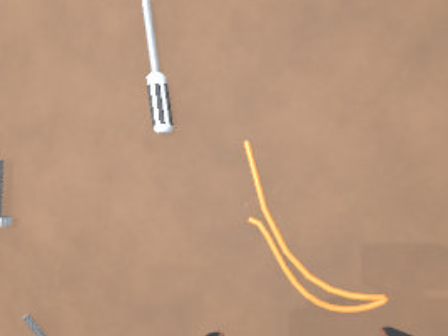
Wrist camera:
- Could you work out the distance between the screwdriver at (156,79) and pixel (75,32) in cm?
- 9.6cm
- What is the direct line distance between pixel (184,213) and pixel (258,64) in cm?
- 13.9cm
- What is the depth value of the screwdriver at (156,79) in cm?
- 34.4cm
